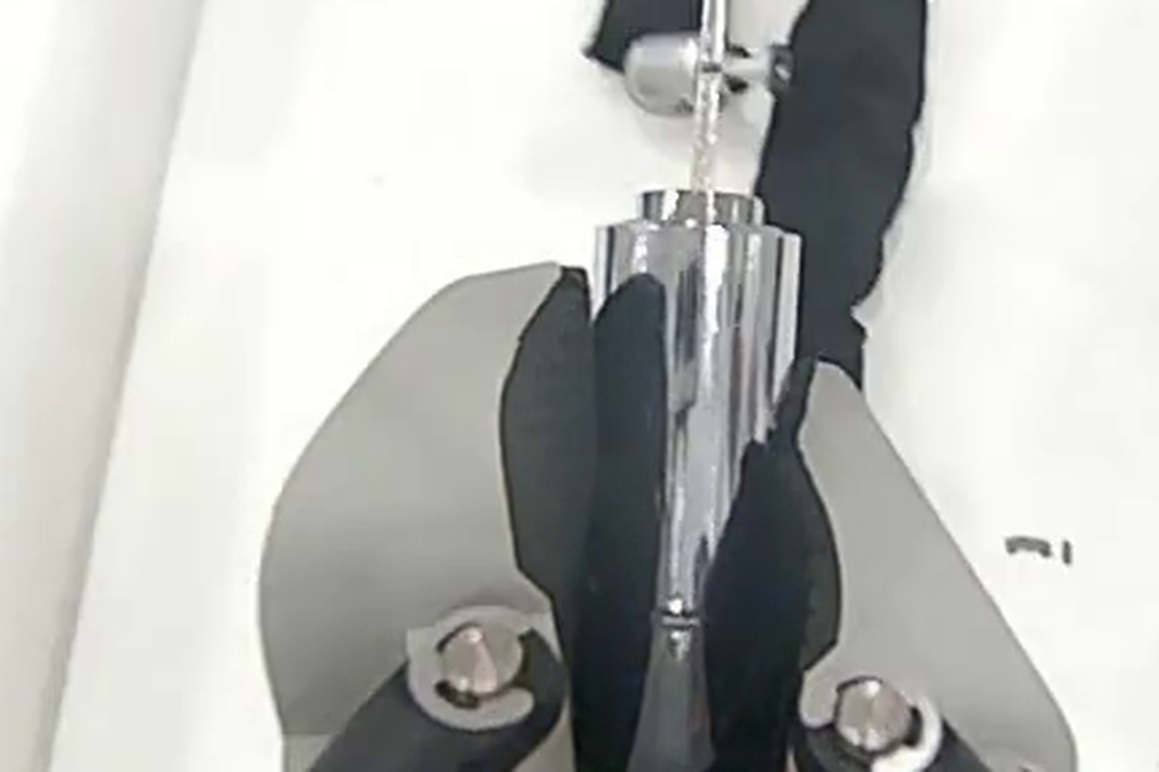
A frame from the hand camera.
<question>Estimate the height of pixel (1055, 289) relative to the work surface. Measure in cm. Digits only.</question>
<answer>0.0</answer>
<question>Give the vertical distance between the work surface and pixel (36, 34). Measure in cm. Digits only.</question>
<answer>3.4</answer>
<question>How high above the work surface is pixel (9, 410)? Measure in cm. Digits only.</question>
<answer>2.7</answer>
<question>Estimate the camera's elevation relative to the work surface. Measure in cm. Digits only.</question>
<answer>23.6</answer>
